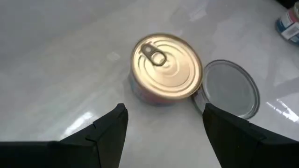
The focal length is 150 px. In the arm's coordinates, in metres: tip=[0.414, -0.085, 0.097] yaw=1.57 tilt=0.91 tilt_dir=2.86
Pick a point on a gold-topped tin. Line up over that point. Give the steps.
Gold-topped tin: at (167, 67)
Spot straight below the gripper: (137, 132)
Offset right in the picture ≈ 0.018 m
Offset up in the picture ≈ 0.062 m
Picture right, in the arm's axes = (cos(yaw), sin(yaw)) = (cos(1.57), sin(1.57)) = (0.001, 1.000)
Picture up, in the arm's axes = (-sin(yaw), cos(yaw)) = (-1.000, 0.001)
Move = offset right × picture right + offset up × picture up = 0.018 × (0.001, 1.000) + 0.062 × (-1.000, 0.001) = (-0.062, 0.018) m
Target = tip + move = (0.414, -0.085) + (-0.062, 0.018) = (0.352, -0.067) m
Distance to move = √((-0.062)² + 0.018²) = 0.065 m
Lined up before the move (within 0.02 m)? 0.065 ≥ 0.02, so no
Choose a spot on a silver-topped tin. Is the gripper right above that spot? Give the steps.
Silver-topped tin: at (231, 88)
Spot straight below the gripper: (137, 132)
Offset right in the picture ≈ 0.107 m
Offset up in the picture ≈ 0.052 m
Picture right, in the arm's axes = (cos(yaw), sin(yaw)) = (cos(1.57), sin(1.57)) = (0.001, 1.000)
Picture up, in the arm's axes = (-sin(yaw), cos(yaw)) = (-1.000, 0.001)
Move = offset right × picture right + offset up × picture up = 0.107 × (0.001, 1.000) + 0.052 × (-1.000, 0.001) = (-0.052, 0.107) m
Target = tip + move = (0.414, -0.085) + (-0.052, 0.107) = (0.362, 0.022) m
Distance to move = √((-0.052)² + 0.107²) = 0.119 m
Lined up (within 0.02 m)? 0.119 ≥ 0.02, so no
